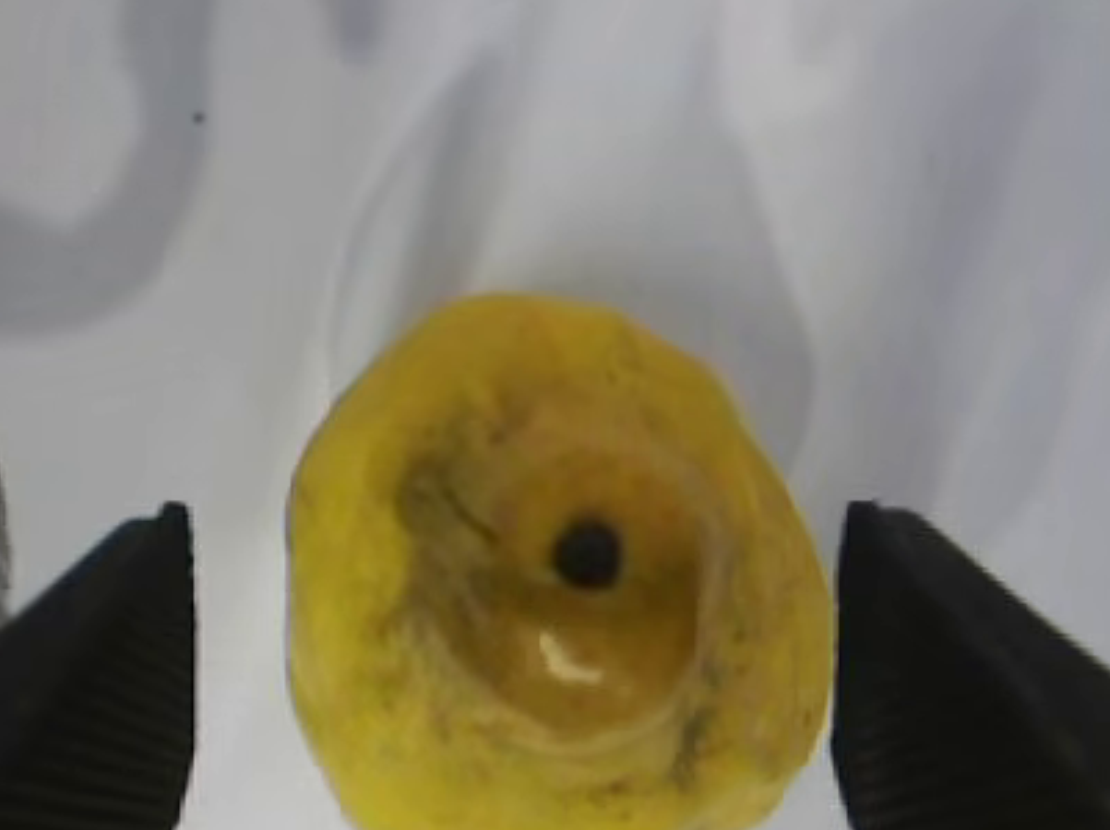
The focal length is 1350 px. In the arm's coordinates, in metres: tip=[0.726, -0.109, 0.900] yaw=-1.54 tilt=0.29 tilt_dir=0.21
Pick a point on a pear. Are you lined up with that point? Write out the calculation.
Pear: pixel (560, 590)
Where the gripper would land: (514, 563)
Offset right in the picture ≈ 0.004 m
Offset up in the picture ≈ -0.003 m
Picture right, in the arm's axes = (cos(yaw), sin(yaw)) = (cos(-1.54), sin(-1.54)) = (0.031, -1.000)
Picture up, in the arm's axes = (-sin(yaw), cos(yaw)) = (1.000, 0.031)
Move = offset right × picture right + offset up × picture up = 0.004 × (0.031, -1.000) + (-0.003) × (1.000, 0.031) = (-0.003, -0.004) m
Goal = tip + move = (0.726, -0.109) + (-0.003, -0.004) = (0.723, -0.113) m
Distance to move = √((-0.003)² + (-0.004)²) = 0.005 m
Lined up (within 0.02 m)? 0.005 < 0.02, so yes
